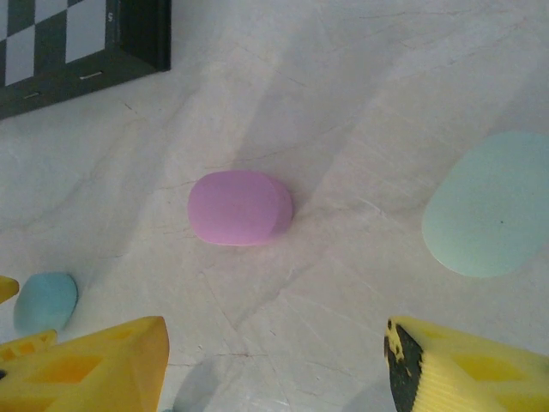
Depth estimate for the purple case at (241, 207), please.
178mm.
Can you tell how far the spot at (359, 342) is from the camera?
171mm.
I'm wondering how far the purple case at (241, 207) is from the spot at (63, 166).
207mm.
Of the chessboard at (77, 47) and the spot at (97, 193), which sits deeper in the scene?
The spot at (97, 193).
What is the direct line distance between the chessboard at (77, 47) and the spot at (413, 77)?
217mm.
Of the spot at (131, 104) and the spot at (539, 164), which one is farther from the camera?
The spot at (131, 104).
